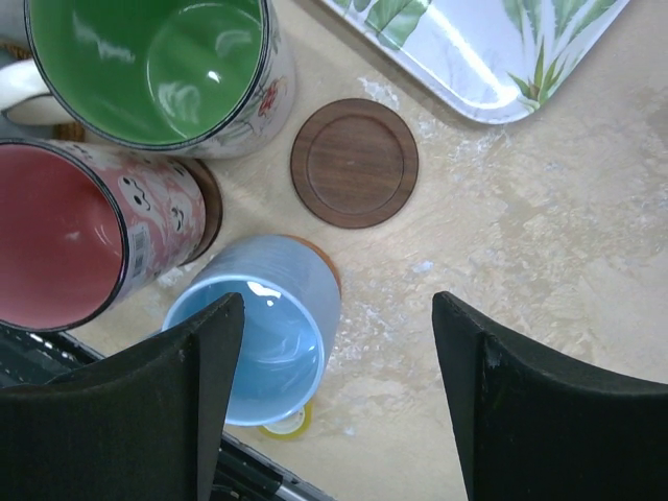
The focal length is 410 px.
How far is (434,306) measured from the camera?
0.480ft

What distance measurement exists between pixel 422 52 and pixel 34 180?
0.792ft

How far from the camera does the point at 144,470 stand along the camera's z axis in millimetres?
75

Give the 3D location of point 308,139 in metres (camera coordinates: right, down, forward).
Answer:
(-0.023, -0.081, 0.285)

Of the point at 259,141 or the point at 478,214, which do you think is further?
the point at 478,214

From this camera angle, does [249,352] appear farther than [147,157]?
Yes

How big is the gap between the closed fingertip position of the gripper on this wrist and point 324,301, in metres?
0.10

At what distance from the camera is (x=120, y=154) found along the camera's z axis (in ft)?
0.68

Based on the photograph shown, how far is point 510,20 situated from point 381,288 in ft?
0.67

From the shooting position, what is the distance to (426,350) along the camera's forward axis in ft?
1.07

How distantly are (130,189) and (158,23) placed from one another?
5.13 inches

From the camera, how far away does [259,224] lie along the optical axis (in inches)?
11.93

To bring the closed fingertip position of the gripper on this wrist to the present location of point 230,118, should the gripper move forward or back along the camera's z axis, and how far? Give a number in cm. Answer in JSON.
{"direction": "forward", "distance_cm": 2.7}

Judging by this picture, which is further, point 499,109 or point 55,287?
point 499,109

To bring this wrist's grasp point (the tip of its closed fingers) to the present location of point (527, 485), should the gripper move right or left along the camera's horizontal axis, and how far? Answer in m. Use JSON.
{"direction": "right", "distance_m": 0.037}

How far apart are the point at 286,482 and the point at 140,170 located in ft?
0.94

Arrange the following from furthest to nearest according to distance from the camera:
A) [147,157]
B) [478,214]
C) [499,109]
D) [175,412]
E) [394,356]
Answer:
1. [394,356]
2. [478,214]
3. [499,109]
4. [147,157]
5. [175,412]

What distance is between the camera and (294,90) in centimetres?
28.1

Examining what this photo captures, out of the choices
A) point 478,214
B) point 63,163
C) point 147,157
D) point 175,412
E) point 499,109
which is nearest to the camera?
point 175,412

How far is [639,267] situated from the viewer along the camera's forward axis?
0.31 m

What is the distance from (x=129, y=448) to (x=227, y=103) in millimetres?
251

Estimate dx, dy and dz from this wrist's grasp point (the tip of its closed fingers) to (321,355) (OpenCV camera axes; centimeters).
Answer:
(-0.9, 3.8, 7.3)

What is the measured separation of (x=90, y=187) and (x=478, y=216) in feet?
0.84

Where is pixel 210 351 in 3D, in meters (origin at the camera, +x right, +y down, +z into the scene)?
(-0.035, 0.026, 0.111)

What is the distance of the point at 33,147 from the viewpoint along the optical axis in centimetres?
17.1

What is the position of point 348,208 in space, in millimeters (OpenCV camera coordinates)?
(5, -34, 295)

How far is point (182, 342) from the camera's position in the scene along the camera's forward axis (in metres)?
0.10
